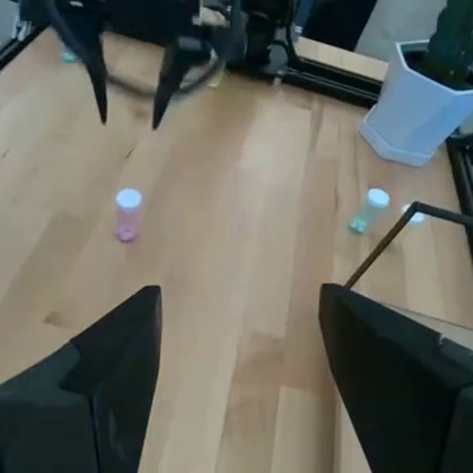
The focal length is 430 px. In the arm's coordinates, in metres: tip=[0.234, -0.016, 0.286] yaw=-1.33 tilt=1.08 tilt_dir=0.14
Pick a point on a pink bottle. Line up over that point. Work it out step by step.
Pink bottle: pixel (128, 214)
Spot straight below the gripper: below the picture
Error right in the picture ≈ -0.047 m
Error up in the picture ≈ 0.247 m
Picture right, in the arm's axes = (cos(yaw), sin(yaw)) = (cos(-1.33), sin(-1.33)) = (0.238, -0.971)
Picture up, in the arm's axes = (-sin(yaw), cos(yaw)) = (0.971, 0.238)
Move = error right · picture right + error up · picture up = -0.047 · (0.238, -0.971) + 0.247 · (0.971, 0.238) = (0.229, 0.104) m
New position = tip + move = (0.234, -0.016) + (0.229, 0.104) = (0.463, 0.088) m
Length of the move = √(0.229² + 0.104²) = 0.252 m
Lined up already (within 0.02 m)? 0.252 ≥ 0.02, so no
